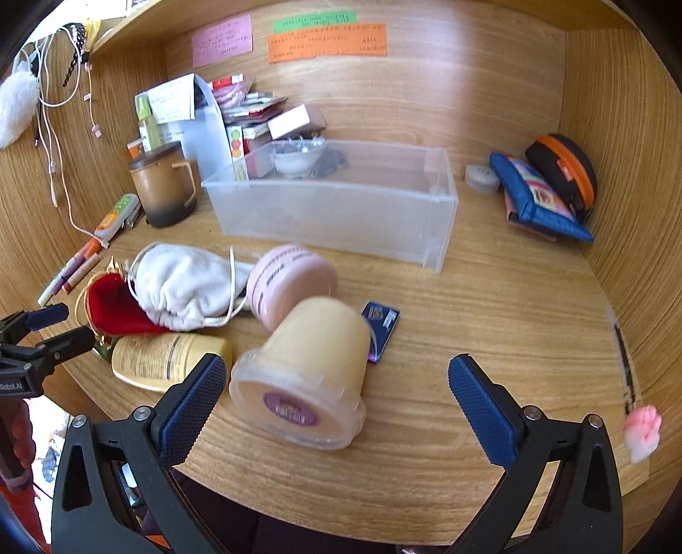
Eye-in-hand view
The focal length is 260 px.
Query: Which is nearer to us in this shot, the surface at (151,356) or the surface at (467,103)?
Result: the surface at (151,356)
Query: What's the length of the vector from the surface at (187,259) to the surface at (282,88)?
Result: 39.2 cm
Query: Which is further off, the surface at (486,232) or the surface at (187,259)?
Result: the surface at (486,232)
